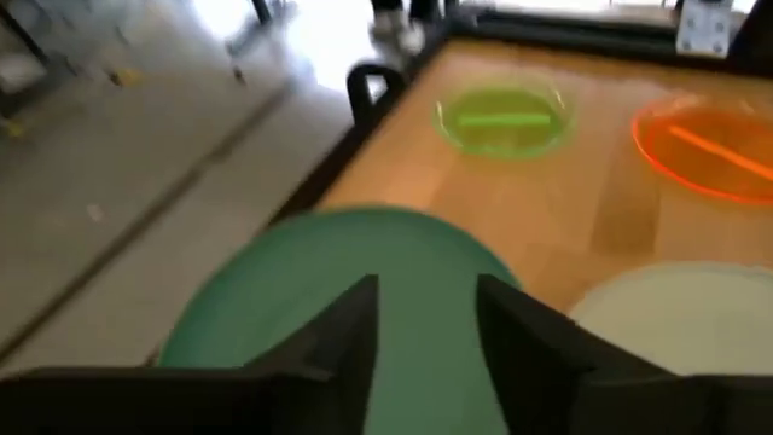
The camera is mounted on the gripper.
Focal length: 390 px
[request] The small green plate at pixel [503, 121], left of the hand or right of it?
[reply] Right.
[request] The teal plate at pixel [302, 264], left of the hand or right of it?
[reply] Left.
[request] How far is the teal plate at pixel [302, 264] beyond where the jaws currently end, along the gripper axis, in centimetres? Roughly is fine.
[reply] Around 20 centimetres.
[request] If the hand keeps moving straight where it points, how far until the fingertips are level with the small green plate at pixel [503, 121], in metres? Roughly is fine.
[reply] Around 0.34 metres.
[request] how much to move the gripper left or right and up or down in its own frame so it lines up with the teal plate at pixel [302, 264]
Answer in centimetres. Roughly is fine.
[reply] 8 centimetres left; 9 centimetres down.
